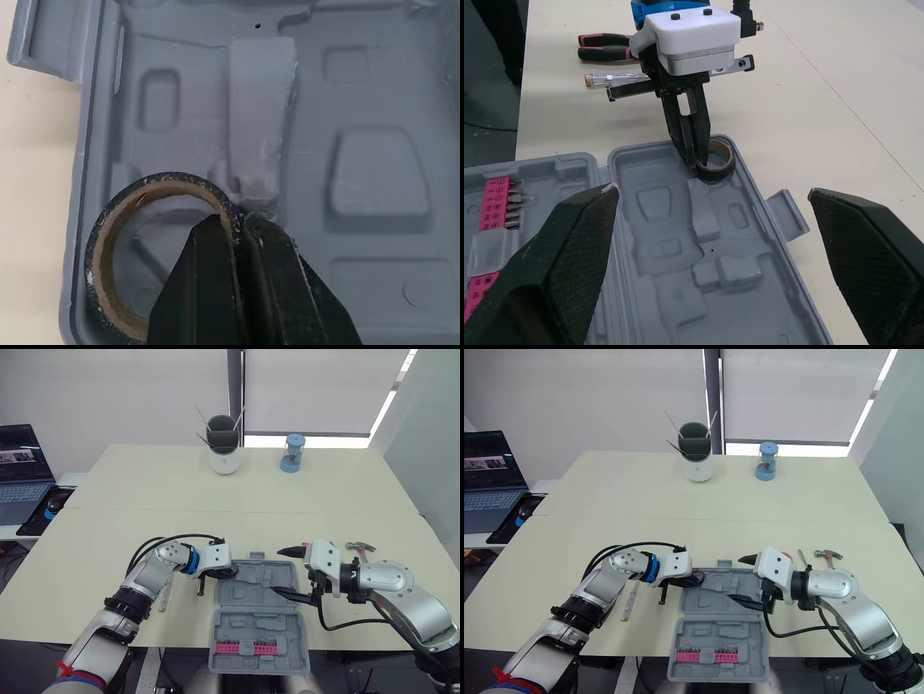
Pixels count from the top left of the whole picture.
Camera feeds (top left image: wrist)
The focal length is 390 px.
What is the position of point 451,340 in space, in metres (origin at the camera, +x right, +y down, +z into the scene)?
(0.055, 0.042, 0.099)

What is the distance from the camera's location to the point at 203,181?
0.10 m

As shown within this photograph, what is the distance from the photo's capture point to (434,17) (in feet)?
0.42

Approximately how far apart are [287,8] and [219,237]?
0.09m

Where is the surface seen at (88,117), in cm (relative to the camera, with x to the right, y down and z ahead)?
(-4.2, -1.6, 11.2)

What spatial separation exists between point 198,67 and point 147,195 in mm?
50

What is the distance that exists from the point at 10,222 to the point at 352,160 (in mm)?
111

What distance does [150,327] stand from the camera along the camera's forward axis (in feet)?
0.20

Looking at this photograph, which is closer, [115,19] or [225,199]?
[225,199]

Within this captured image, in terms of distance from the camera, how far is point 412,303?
4.07 inches

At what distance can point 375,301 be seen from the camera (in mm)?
104

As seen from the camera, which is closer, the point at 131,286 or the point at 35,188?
the point at 131,286

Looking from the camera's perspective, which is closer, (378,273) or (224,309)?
(224,309)

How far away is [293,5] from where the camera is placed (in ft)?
0.43

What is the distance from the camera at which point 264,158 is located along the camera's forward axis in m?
0.11

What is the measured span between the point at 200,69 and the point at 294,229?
0.06m

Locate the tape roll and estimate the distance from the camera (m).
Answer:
[105, 256], 0.093 m

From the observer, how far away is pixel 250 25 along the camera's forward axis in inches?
5.06
